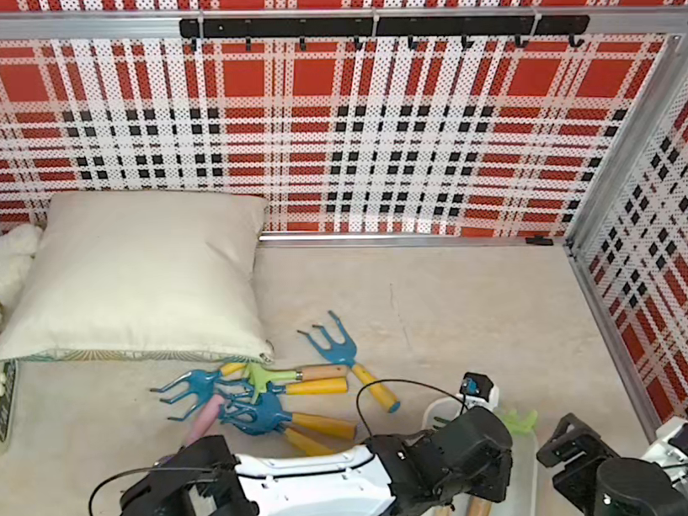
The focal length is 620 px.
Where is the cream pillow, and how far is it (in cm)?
(141, 275), 102.0 cm
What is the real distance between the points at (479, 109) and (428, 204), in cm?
23.1
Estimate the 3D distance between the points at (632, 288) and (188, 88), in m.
0.862
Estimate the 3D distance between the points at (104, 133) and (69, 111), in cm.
7.0
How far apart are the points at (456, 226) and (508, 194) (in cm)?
11.9
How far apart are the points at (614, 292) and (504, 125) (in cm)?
38.8
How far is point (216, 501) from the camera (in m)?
0.548
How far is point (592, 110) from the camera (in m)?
1.061
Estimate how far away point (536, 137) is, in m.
1.112
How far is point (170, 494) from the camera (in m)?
0.526
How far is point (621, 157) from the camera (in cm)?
109.2
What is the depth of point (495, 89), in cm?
103.6
